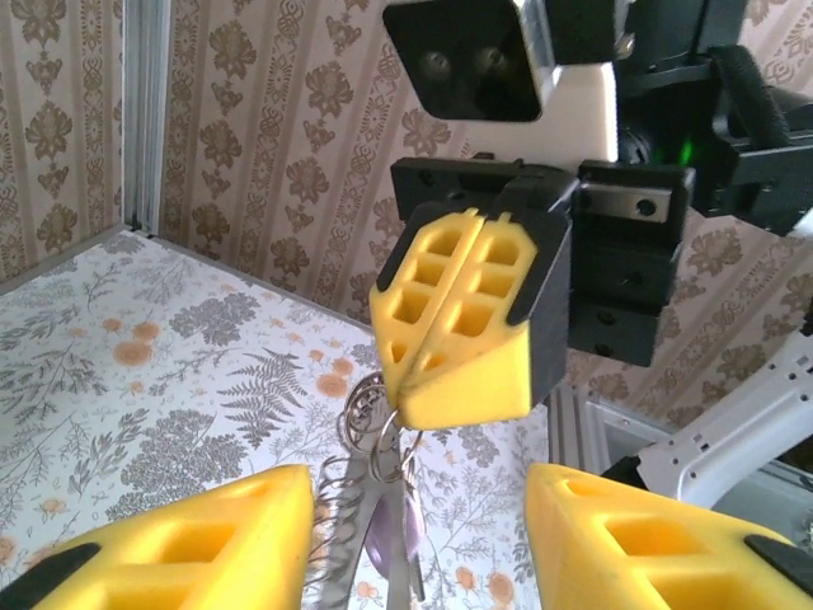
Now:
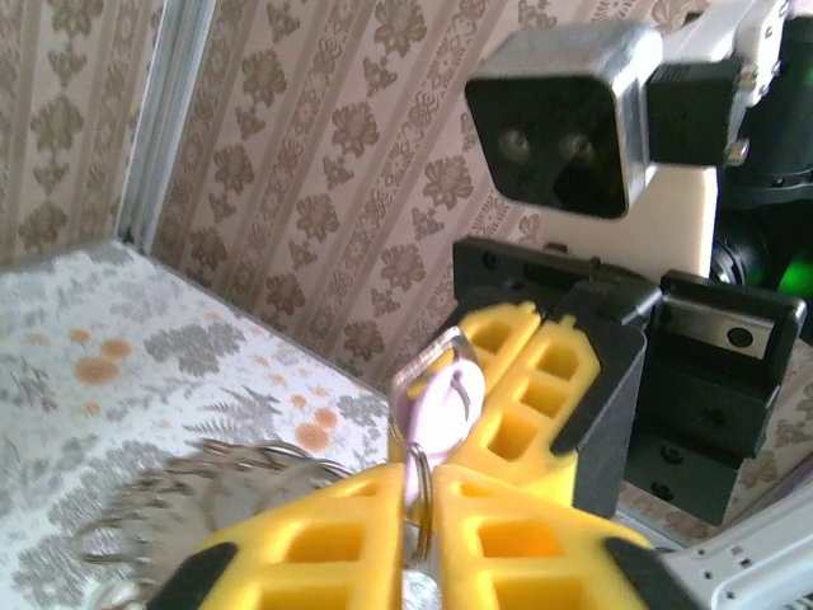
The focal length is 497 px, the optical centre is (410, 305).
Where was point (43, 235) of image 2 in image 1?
[60, 236]
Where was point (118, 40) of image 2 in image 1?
[87, 36]
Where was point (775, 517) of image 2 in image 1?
[737, 408]
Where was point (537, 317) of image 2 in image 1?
moved
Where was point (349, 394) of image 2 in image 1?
[362, 342]
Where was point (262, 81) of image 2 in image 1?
[232, 54]
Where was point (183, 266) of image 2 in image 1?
[191, 243]
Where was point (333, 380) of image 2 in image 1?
[345, 331]
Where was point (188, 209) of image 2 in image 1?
[185, 188]
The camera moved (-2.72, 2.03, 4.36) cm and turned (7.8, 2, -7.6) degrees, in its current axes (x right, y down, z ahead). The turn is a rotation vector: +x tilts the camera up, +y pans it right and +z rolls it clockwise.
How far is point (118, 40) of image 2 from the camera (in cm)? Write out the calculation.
Match in image 1: (87, 36)
Lens distortion: small
Without the rotation = (87, 36) rotated by (-7.8, -2, 7.6) degrees = (117, 75)
Disparity in y = 75 - 40 = 35 px
Pixels from centre = 75 - 305 = -230 px
Depth = (focal length · move down - pixels from centre · move ahead) / disparity = (497 · 2.03 - (-230) · 4.36) / 35 = (1008.91 - (-1002.8)) / 35 = 2011.71 / 35 = 57.5 cm
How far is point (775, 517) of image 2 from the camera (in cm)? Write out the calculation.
Match in image 1: (737, 408)
Lens distortion: small
Without the rotation = (737, 408) rotated by (-7.8, -2, 7.6) degrees = (705, 521)
Disparity in x = 705 - 775 = -70 px
Pixels from centre = 705 - 410 = 295 px
Depth = (focal length · move right - pixels from centre · move ahead) / disparity = (497 · (-2.72) - 295 · 4.36) / (-70) = (-1351.84 - 1286.2) / (-70) = -2638.04 / (-70) = 37.7 cm
